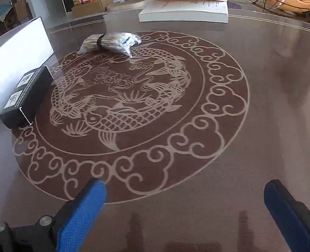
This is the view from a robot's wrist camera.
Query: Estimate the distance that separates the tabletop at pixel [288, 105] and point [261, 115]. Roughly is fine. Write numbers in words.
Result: two inches
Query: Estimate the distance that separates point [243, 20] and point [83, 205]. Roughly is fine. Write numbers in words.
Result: eighteen inches
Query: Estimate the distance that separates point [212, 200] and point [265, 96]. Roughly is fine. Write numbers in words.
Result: six inches
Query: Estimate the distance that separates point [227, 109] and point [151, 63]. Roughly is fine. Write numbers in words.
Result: six inches
